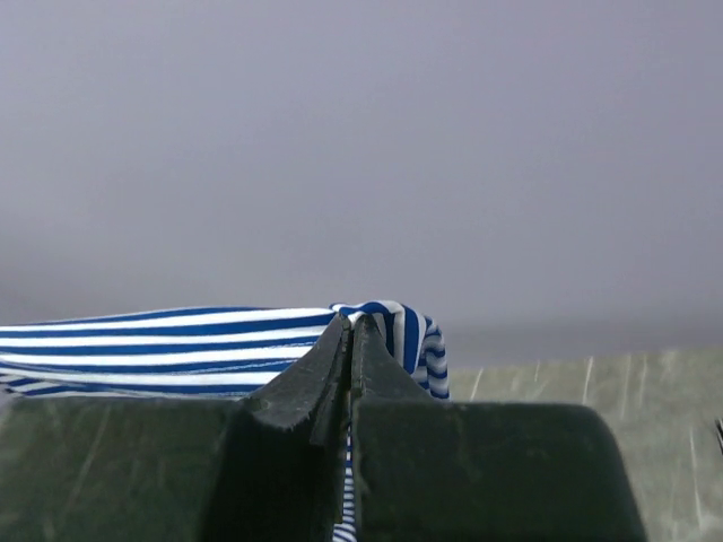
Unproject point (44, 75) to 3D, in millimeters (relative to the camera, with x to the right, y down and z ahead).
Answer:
(-297, -176, 400)

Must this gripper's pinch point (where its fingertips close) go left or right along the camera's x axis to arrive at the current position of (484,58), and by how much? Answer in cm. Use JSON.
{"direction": "right", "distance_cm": 9.0}

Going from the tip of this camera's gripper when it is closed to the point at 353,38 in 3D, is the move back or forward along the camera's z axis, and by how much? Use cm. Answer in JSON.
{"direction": "forward", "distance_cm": 18.6}

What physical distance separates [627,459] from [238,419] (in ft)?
1.963

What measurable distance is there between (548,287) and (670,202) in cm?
15.4

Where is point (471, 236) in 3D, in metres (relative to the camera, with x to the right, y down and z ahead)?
(0.107, -0.034, 0.470)

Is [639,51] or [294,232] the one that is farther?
[294,232]

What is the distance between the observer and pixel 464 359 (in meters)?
0.662

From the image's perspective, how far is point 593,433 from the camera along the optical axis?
3.3 centimetres

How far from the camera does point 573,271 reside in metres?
0.487

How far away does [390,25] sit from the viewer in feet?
1.060

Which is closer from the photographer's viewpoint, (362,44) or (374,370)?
(374,370)

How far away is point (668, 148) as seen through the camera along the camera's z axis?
362mm

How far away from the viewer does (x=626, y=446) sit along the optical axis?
1.688ft

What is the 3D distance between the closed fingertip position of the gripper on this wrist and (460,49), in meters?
0.264

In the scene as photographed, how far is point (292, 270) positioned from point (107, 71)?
281mm

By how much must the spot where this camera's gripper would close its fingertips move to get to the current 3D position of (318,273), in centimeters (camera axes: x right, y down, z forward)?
(-6.0, -1.2, 40.8)

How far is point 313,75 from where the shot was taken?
361 millimetres

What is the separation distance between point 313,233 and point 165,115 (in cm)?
18.7

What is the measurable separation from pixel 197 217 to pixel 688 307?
57.3 centimetres

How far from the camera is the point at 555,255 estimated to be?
1.552 feet

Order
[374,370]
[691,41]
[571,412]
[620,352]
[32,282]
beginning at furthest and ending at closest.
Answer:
[32,282], [620,352], [691,41], [374,370], [571,412]

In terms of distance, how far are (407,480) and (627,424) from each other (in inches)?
24.03

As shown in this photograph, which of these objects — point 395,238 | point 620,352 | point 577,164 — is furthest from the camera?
point 620,352

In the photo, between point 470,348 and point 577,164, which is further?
point 470,348

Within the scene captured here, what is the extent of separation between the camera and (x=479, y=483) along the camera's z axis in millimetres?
30

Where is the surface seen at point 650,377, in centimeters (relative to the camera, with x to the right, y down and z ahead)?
(35.0, 13.6, 55.0)
